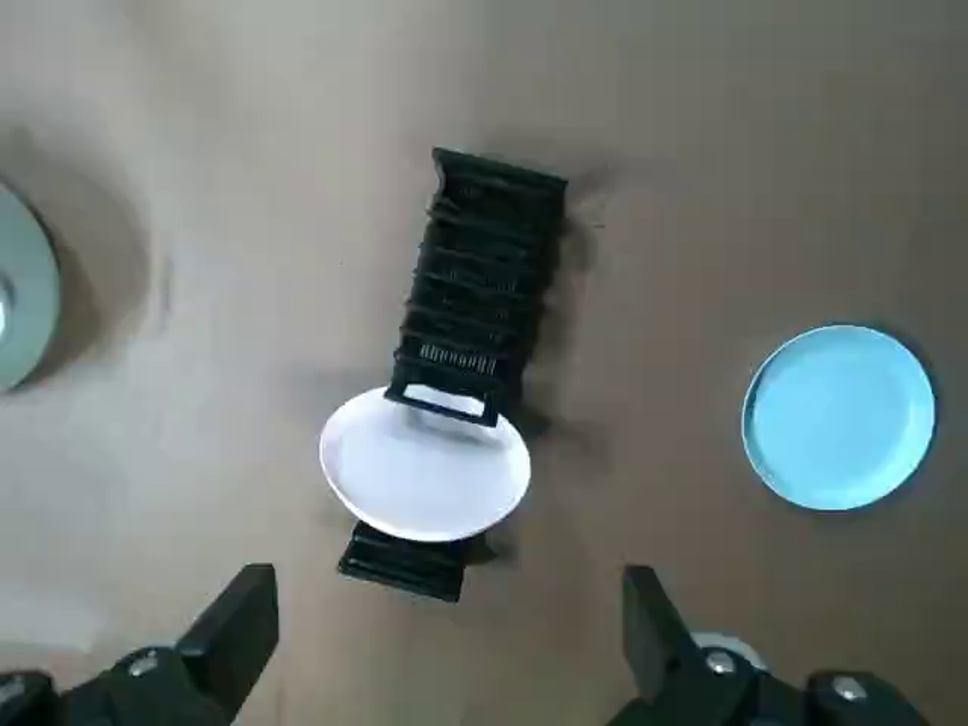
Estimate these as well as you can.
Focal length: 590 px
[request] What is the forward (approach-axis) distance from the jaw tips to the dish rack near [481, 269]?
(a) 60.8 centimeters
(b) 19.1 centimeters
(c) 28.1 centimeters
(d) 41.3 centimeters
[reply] d
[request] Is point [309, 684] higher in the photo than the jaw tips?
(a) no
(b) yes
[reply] a
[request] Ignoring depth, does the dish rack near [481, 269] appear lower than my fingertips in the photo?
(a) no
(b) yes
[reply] a
